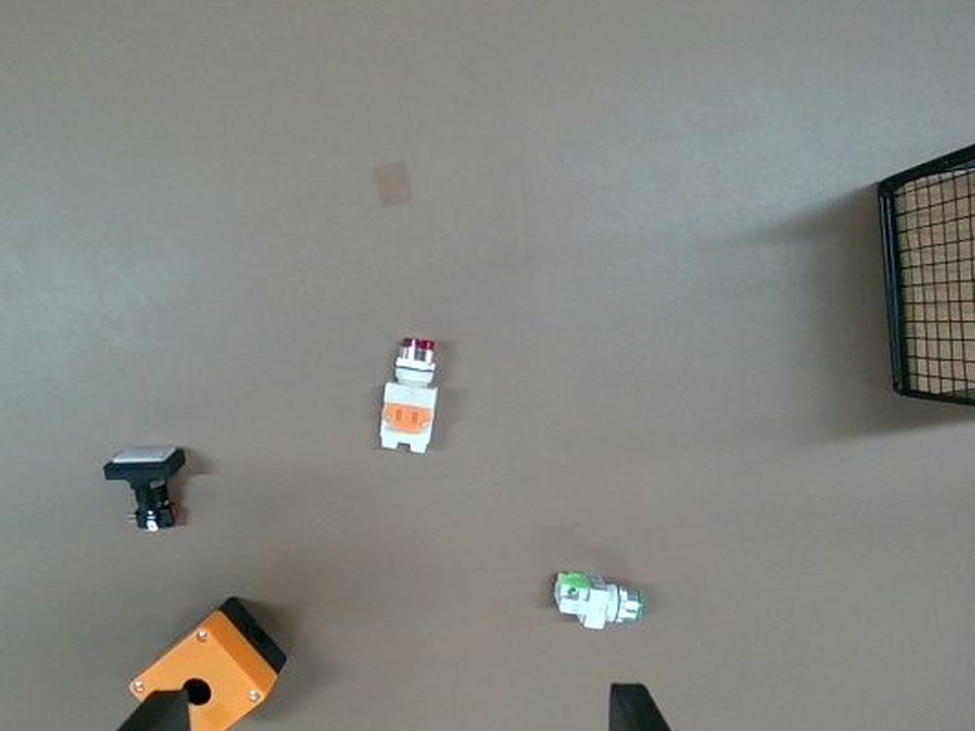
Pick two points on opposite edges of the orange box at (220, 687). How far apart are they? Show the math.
Real size ≈ 7.2 cm
Edge pixels: (180, 640), (244, 715)
Size in the image = √((244 − 180)² + (715 − 640)²) = 99 px
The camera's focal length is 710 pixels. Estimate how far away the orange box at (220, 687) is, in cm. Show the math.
Distance from the camera = focal length × real size ÷ size in the image = 710 × 7.2 ÷ 99 = 51.6 cm
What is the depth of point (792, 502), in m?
0.544
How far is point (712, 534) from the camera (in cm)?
55.0
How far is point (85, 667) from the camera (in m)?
0.589
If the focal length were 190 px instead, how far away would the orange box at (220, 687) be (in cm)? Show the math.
Distance from the camera = focal length × real size ÷ size in the image = 190 × 7.2 ÷ 99 = 13.8 cm
